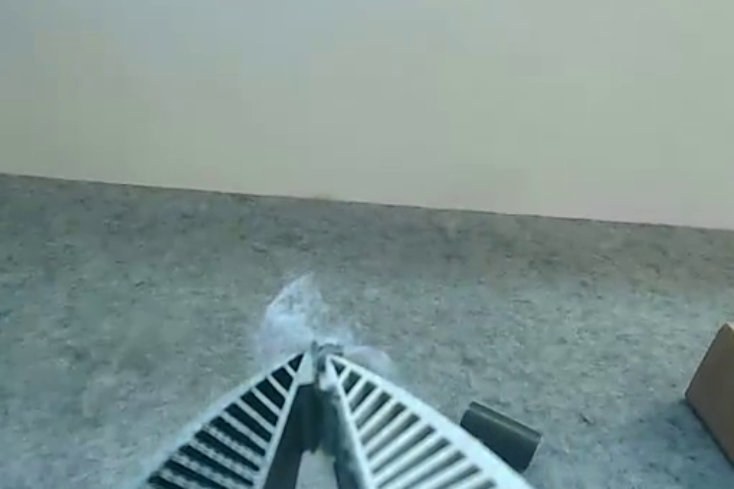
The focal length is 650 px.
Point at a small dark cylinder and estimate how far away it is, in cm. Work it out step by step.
Position in the image: (505, 436)
Endpoints: (462, 419), (533, 454)
Size in pixels = √((533 − 462)² + (454 − 419)²) = 79 px
Physical size ≈ 3.4 cm
Depth = focal length × physical size / size in pixels = 650 × 3.4 / 79 = 28.0 cm
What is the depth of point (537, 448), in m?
0.289
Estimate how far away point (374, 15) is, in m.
0.425
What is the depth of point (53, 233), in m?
0.407
